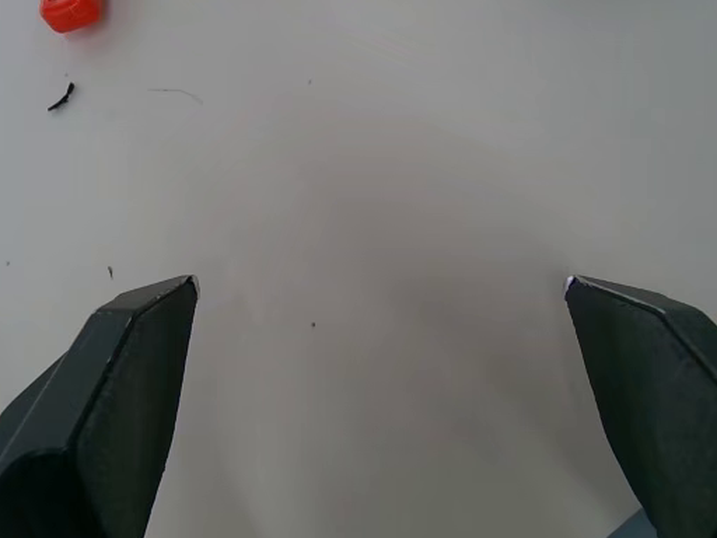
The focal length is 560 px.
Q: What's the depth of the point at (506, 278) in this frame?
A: about 4.4 inches
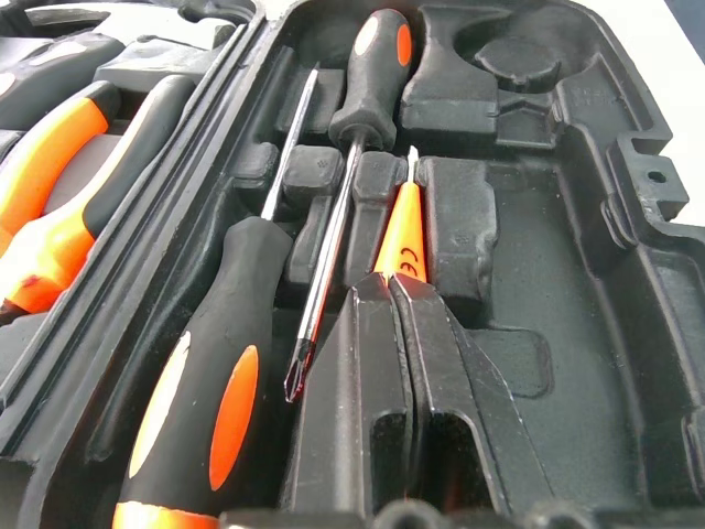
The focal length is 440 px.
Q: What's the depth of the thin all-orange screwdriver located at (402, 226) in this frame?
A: about 4.8 inches
